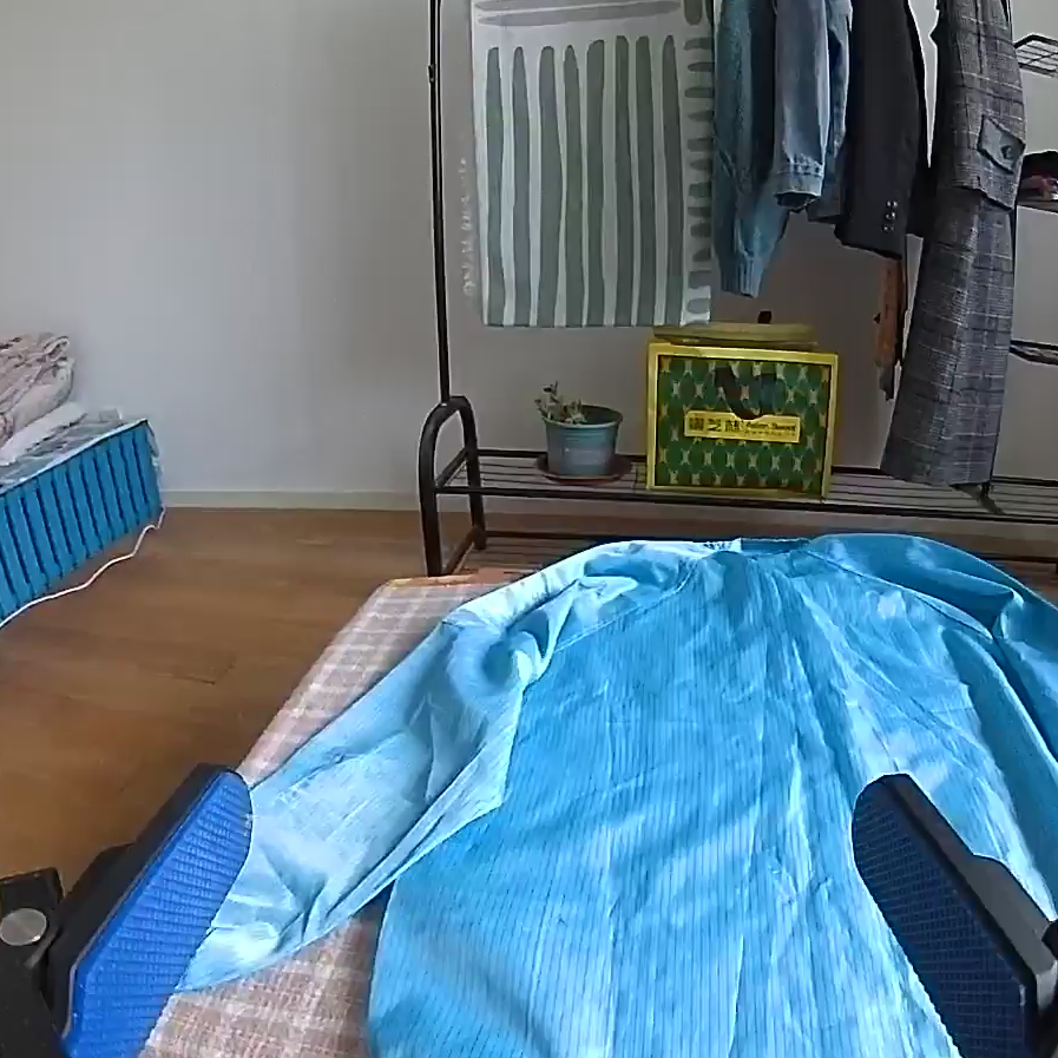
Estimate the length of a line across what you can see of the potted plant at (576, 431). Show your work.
Physical size ≈ 14.2 cm
Endpoints: (572, 476), (579, 402)
Size in the image = √((579 − 572)² + (476 − 402)²) = 74 px
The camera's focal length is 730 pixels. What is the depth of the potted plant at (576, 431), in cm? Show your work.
Distance from the camera = focal length × physical size / size in the image = 730 × 14.2 / 74 = 140.1 cm
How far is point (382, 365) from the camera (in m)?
1.79
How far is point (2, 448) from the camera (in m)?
1.65
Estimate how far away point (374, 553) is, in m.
1.72
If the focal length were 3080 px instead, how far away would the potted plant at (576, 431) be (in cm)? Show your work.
Distance from the camera = focal length × physical size / size in the image = 3080 × 14.2 / 74 = 591.0 cm
